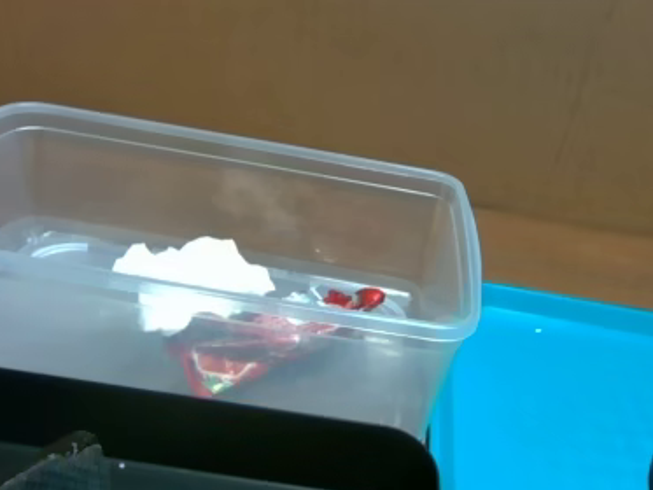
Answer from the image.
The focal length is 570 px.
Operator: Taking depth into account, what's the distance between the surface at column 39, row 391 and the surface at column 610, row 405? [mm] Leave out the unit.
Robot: 329
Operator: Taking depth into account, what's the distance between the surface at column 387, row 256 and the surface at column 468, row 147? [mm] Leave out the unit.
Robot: 220
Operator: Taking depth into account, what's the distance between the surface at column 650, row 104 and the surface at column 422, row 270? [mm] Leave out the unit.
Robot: 317
